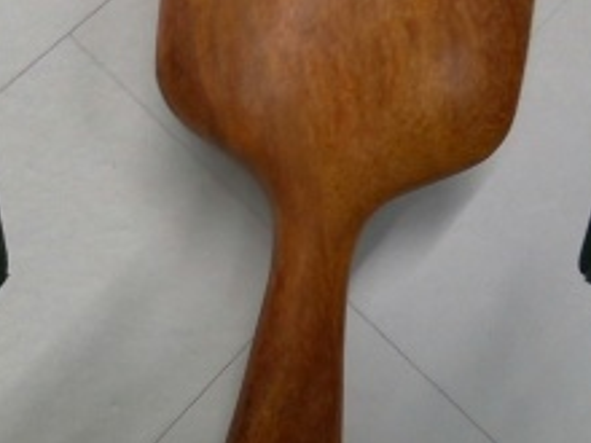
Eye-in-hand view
What is the depth separation between the hairbrush at (331, 159) and the spot at pixel (146, 205), the farther of the two, in mm? A rough figure will do. Answer in a sentence.
Answer:
The spot at pixel (146, 205) is farther from the camera than the hairbrush at (331, 159) by 49 mm.
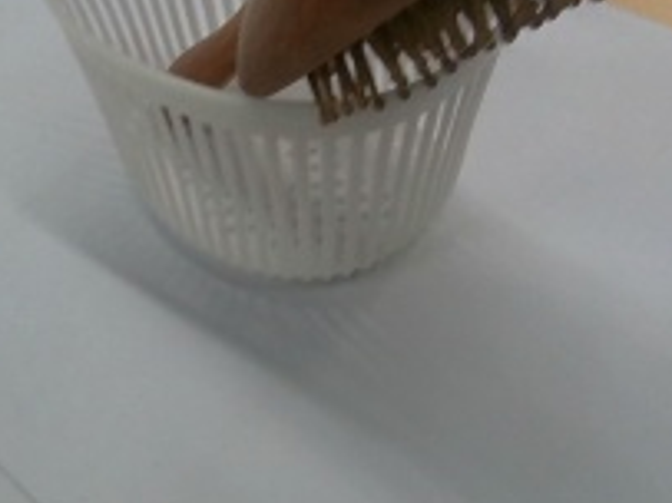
What is the depth separation between the white slotted basket at (289, 163) and the spot at pixel (48, 243), the farther of the two, in mm? A rough figure will do. Answer in a sentence.
Answer:
The spot at pixel (48, 243) is farther from the camera than the white slotted basket at (289, 163) by 70 mm.
